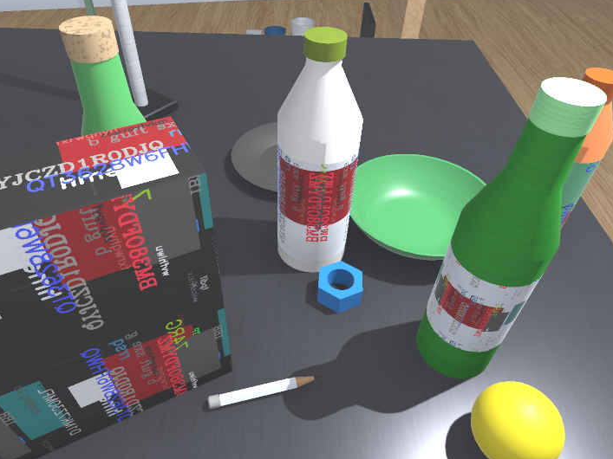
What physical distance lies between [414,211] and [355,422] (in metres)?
0.244

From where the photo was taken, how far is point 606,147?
0.408 meters

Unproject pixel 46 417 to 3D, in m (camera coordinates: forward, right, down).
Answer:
(0.288, -0.164, 0.119)

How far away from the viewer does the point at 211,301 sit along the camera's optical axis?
0.968 ft

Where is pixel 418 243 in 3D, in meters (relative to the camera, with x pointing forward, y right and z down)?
(0.469, 0.113, 0.014)

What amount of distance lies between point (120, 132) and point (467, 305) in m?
0.242

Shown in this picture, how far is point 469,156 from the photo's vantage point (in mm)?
592

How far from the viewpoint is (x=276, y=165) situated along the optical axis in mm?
554

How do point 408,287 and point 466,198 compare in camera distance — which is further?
point 466,198

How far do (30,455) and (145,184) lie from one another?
22.2 cm

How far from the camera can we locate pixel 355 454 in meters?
0.324

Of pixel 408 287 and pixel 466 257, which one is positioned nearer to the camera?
pixel 466 257

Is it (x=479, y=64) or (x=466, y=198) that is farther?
(x=479, y=64)

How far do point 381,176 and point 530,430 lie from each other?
11.76 inches

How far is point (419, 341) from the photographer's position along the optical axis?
0.383m

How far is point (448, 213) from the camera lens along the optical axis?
50.3 centimetres

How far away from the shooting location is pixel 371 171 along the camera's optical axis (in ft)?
1.677
